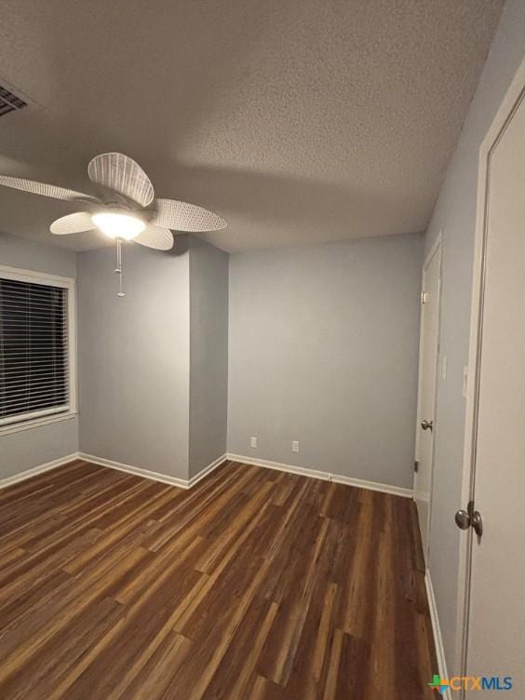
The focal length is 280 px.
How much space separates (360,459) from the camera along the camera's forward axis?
288cm

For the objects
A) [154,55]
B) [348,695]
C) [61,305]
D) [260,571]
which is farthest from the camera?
[61,305]

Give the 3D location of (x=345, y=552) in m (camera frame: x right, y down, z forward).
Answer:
(0.59, 1.43, 1.98)

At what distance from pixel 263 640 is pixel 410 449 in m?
1.99

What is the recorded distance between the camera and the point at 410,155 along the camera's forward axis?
1491 mm

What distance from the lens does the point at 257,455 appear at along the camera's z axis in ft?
10.9

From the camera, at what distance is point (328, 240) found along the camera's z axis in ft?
9.46

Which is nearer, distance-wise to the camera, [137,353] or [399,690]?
[399,690]

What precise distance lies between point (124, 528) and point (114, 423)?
1.31 metres

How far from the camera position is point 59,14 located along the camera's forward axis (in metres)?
0.84

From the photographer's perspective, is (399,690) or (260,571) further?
(260,571)

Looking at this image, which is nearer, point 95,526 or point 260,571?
point 260,571

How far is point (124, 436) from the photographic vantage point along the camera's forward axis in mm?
3152

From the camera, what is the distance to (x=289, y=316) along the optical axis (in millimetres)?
3125

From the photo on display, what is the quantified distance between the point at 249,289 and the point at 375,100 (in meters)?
2.25

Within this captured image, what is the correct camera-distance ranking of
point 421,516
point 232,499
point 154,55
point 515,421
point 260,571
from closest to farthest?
point 515,421 → point 154,55 → point 260,571 → point 421,516 → point 232,499

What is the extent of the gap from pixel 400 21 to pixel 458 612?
6.49 feet

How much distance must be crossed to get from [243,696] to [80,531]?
5.44 ft

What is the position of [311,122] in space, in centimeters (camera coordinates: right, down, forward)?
(22, -102, 127)

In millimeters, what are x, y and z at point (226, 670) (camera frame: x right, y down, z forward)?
(-160, 1429, 1242)

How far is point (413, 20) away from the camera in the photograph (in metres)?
0.84

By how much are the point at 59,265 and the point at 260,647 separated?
12.5ft

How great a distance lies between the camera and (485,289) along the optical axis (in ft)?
3.01
